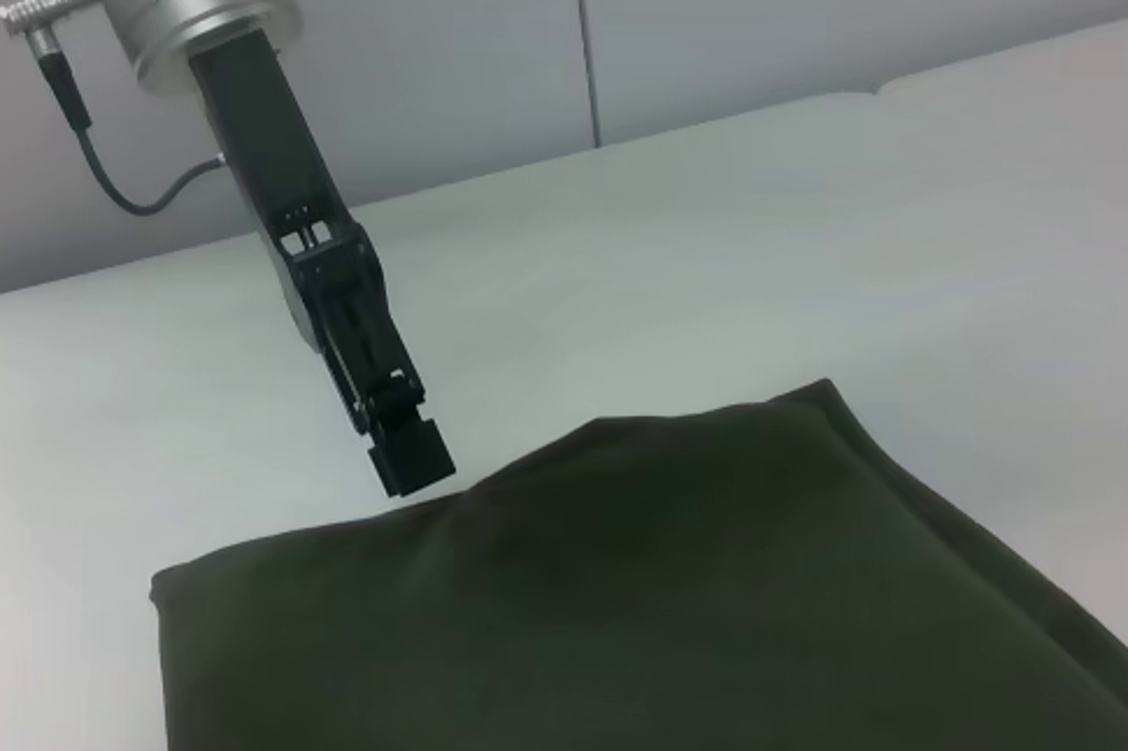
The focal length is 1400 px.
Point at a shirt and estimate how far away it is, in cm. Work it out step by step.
Location: (687, 663)
Opposite edges: (161, 638), (1115, 638)
Apparent size = 1115 - 161 = 954 px
Real size ~ 26.8 cm
Distance from the camera = focal length * real size / apparent size = 1400 * 26.8 / 954 = 39.3 cm
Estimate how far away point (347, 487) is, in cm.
50.4
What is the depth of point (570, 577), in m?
0.420
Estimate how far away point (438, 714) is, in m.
0.376
